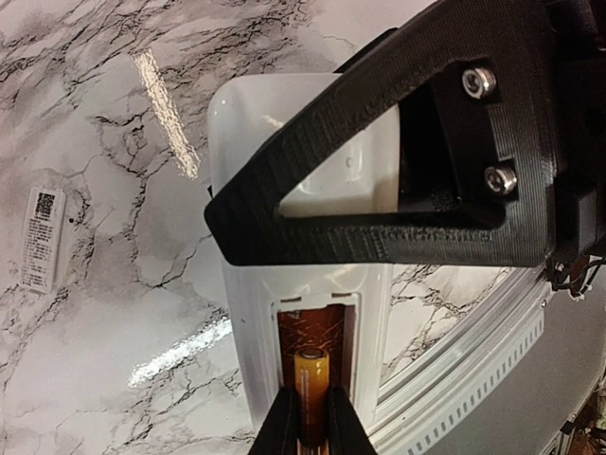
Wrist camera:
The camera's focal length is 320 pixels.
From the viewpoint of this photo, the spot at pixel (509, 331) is 11.1 inches away.
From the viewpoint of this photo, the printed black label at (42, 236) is 5.3 inches away.
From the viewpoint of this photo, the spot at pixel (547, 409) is 14.8 inches away.
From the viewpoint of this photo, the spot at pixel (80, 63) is 5.1 inches away.
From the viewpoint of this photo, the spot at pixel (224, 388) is 7.2 inches away.
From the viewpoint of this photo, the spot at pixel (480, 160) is 2.4 inches away.
